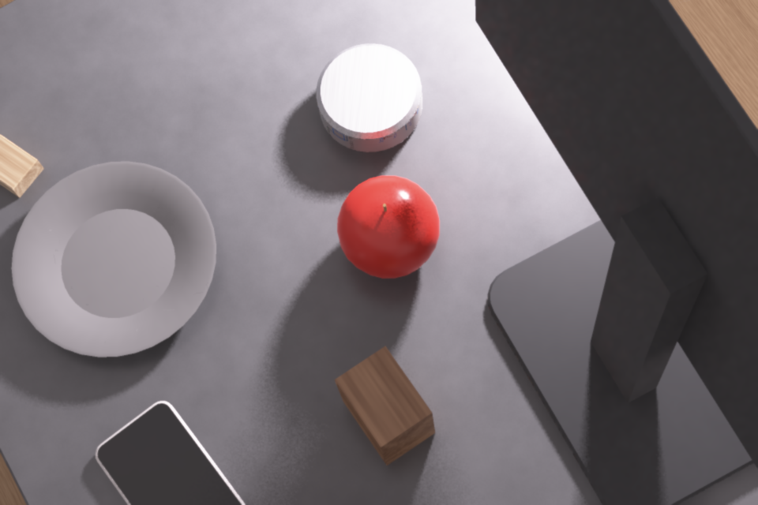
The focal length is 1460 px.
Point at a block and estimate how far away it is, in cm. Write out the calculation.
Position in the image: (386, 405)
Opposite edges: (358, 424), (413, 386)
Size in the image = √((413 - 358)² + (424 - 386)²) = 67 px
Actual size ≈ 4.8 cm
Distance = focal length × actual size / size in the image = 1460 × 4.8 / 67 = 104.6 cm
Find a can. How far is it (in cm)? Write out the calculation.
Position in the image: (369, 98)
Opposite edges: (369, 44), (369, 151)
Size in the image = 151 - 44 = 107 px
Actual size ≈ 8.8 cm
Distance = focal length × actual size / size in the image = 1460 × 8.8 / 107 = 120.1 cm
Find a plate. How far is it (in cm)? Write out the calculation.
Position in the image: (114, 259)
Opposite edges: (13, 258), (215, 258)
Size in the image = 215 - 13 = 202 px
Actual size ≈ 16.3 cm
Distance = focal length × actual size / size in the image = 1460 × 16.3 / 202 = 117.8 cm
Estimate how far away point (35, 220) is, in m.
1.17
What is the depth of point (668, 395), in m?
1.09
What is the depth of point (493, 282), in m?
1.14
